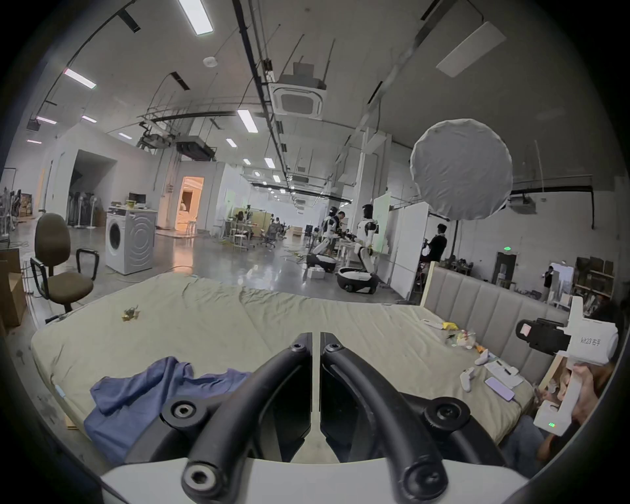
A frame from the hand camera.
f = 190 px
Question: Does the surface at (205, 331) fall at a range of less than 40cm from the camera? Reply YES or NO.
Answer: NO

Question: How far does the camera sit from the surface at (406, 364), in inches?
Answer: 24.0in

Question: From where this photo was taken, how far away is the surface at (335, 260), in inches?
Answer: 172.1in

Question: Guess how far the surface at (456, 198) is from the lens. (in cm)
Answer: 116.4cm

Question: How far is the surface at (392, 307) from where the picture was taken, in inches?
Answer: 50.1in

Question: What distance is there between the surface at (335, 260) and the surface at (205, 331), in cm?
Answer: 388.7cm

